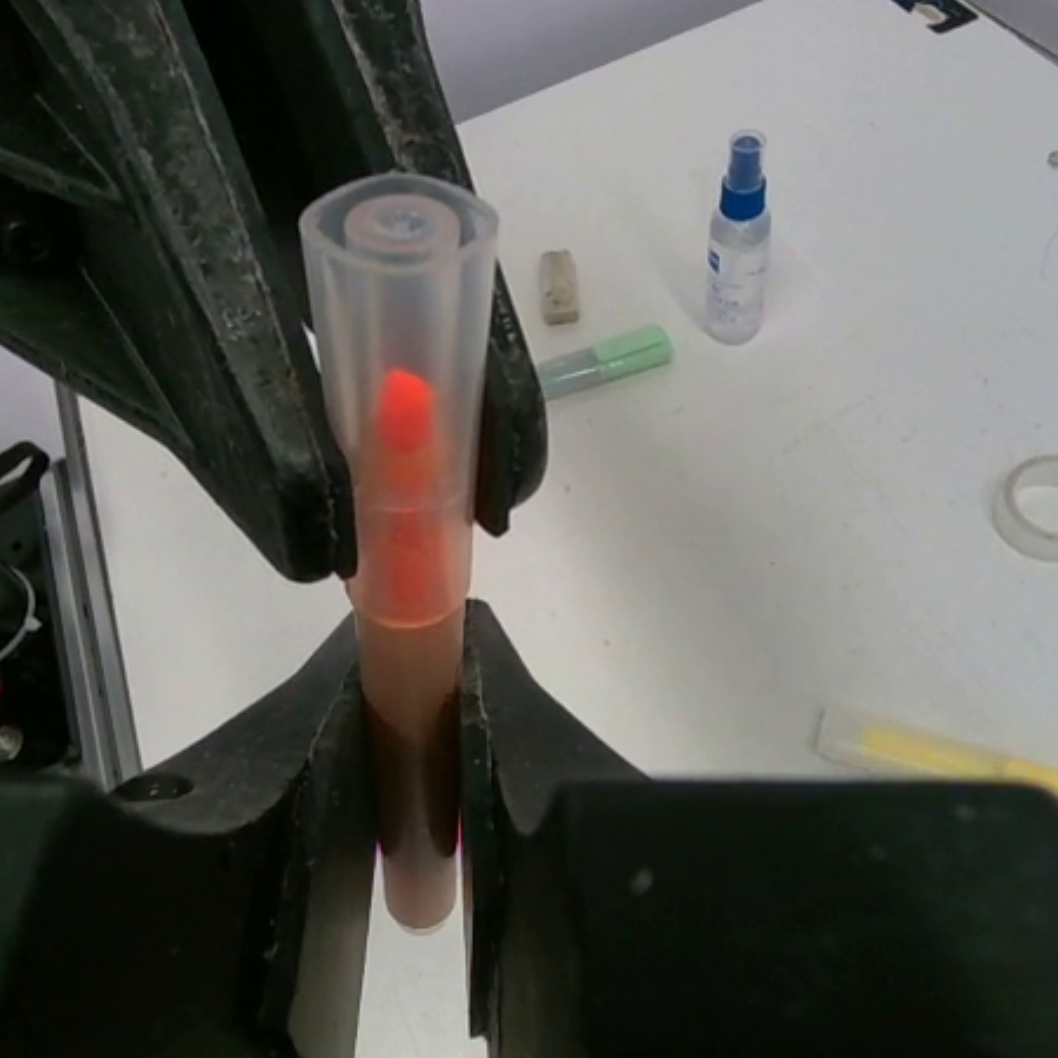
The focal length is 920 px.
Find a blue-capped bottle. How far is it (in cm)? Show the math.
Pixel: (741, 222)
Opposite edges: (708, 235), (769, 239)
Size in the image = sqrt((769 - 708)^2 + (239 - 235)^2) = 61 px
Actual size: about 3.2 cm
Distance from the camera = focal length * actual size / size in the image = 920 * 3.2 / 61 = 48.3 cm
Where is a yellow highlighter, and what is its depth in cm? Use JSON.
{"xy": [864, 741], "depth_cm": 40.8}
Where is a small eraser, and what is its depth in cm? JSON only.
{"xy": [560, 276], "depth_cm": 58.2}
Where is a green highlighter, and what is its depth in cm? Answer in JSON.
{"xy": [643, 351], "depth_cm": 53.8}
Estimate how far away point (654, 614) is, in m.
0.466
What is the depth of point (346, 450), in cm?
7.5
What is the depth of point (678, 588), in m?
0.471
